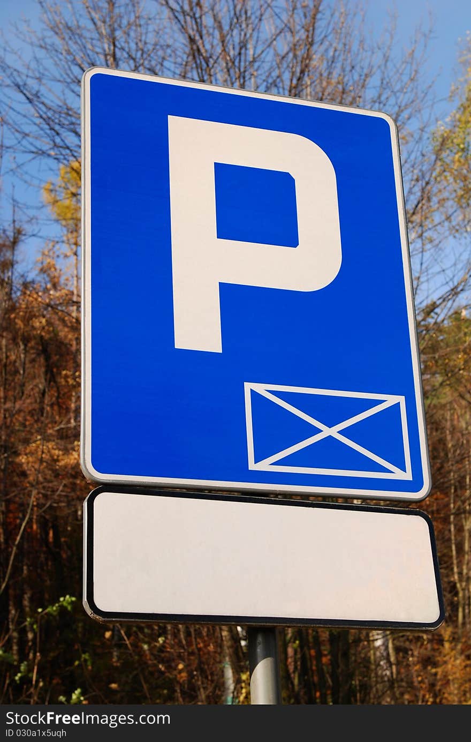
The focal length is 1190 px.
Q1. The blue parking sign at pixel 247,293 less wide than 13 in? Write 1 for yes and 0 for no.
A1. 0

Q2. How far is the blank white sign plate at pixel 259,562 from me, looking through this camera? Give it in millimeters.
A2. 1964 mm

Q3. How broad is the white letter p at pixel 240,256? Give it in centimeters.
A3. 33.4 cm

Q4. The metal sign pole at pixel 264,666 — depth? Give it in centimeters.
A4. 193.2 cm

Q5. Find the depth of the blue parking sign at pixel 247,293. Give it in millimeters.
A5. 2183 mm

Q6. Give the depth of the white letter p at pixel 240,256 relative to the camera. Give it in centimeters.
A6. 220.0 cm

